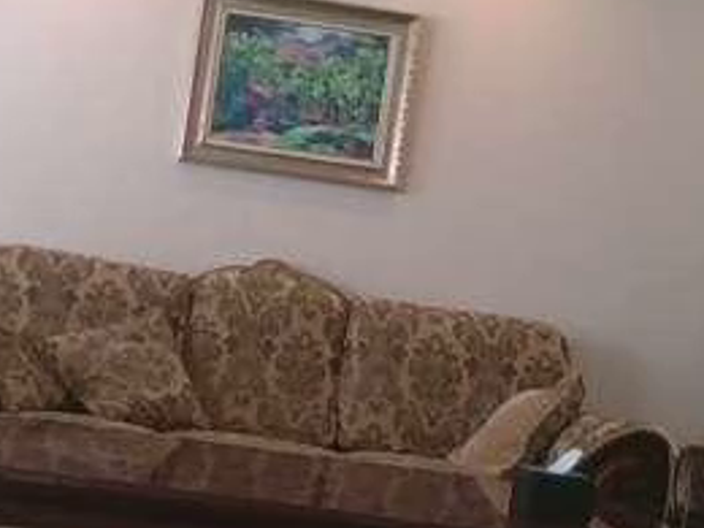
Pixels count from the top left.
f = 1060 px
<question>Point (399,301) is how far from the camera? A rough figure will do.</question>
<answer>362cm</answer>
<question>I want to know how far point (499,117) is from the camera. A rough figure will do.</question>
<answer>395cm</answer>
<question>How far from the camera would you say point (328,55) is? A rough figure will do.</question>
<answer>387cm</answer>
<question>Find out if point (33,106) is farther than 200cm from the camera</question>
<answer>Yes</answer>
